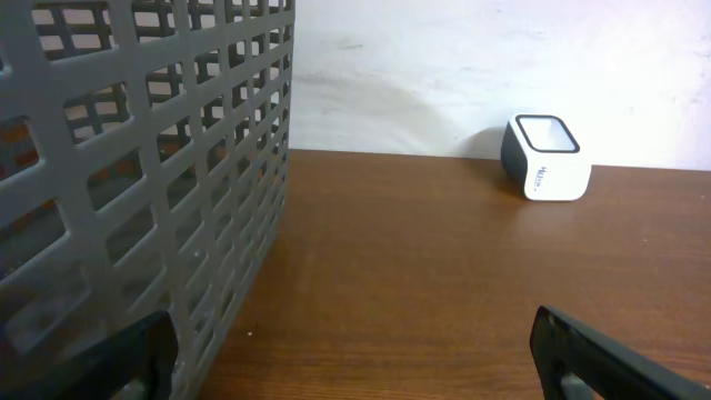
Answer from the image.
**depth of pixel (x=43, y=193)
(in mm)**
approx. 94 mm

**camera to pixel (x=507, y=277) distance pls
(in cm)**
approx. 37.0 cm

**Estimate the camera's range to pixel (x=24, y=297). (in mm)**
approx. 93 mm

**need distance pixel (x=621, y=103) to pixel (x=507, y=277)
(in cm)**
approx. 41.3 cm

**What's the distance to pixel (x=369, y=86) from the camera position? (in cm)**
approx. 58.2 cm

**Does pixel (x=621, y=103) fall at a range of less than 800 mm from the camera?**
yes

